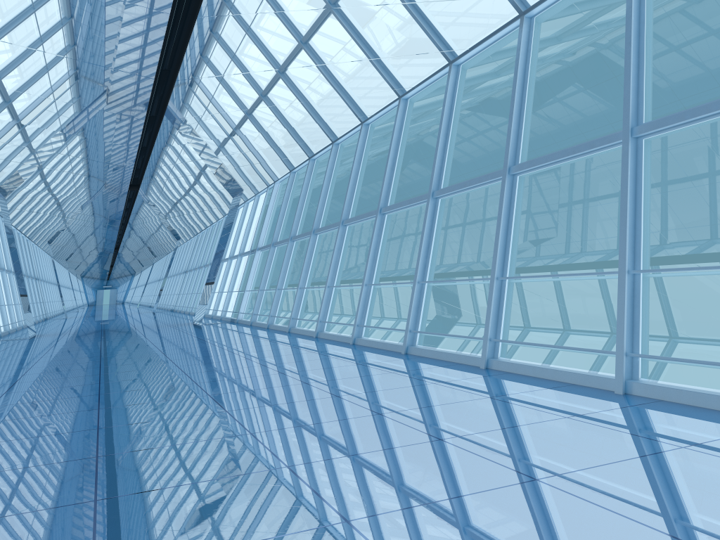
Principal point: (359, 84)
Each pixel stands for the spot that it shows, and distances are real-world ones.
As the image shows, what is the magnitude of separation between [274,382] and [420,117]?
113 ft

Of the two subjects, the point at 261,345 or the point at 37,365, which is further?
the point at 261,345

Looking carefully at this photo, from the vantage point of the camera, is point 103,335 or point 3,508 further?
point 103,335

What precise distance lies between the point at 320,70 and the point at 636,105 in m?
4.40

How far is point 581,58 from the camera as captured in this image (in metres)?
50.5

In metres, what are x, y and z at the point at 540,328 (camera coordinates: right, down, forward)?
(11.95, 16.18, 39.45)

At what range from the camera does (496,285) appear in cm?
697

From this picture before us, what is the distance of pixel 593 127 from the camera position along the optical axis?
4834 centimetres

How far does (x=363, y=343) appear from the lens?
9743 millimetres

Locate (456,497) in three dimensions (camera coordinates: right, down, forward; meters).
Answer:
(0.45, 1.93, 2.79)

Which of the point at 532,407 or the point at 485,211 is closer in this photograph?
the point at 532,407

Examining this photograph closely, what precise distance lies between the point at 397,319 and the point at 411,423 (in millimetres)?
28820

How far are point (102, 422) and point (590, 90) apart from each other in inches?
1951

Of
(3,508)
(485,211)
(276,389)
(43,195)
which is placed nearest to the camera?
(3,508)

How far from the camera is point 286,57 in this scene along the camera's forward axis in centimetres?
779

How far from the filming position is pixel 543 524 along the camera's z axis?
95.8 inches

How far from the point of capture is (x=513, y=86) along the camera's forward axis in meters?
8.04

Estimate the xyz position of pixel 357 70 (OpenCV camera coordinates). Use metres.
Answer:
(-0.04, -0.22, 9.26)

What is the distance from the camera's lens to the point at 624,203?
18.0 feet

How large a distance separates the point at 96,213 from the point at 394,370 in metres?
16.4

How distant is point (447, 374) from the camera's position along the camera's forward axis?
634 cm

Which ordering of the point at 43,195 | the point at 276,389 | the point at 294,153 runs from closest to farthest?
the point at 276,389
the point at 294,153
the point at 43,195

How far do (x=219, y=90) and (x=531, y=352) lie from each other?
37.0 metres
